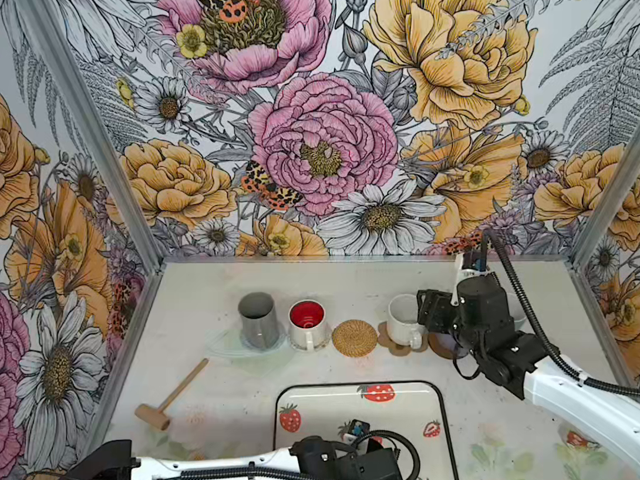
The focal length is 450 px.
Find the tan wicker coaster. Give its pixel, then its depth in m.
(355, 338), 1.071 m
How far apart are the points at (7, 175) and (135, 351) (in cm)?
45.6
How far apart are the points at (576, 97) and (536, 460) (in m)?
0.76
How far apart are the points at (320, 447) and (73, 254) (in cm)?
70.9
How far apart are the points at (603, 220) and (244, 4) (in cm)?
98.1
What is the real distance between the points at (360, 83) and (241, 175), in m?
0.36
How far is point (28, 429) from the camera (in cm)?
78.6
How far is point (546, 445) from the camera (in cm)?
90.4
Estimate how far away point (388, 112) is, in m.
0.97
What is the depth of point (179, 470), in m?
0.46
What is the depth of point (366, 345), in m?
1.05
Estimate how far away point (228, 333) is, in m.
1.09
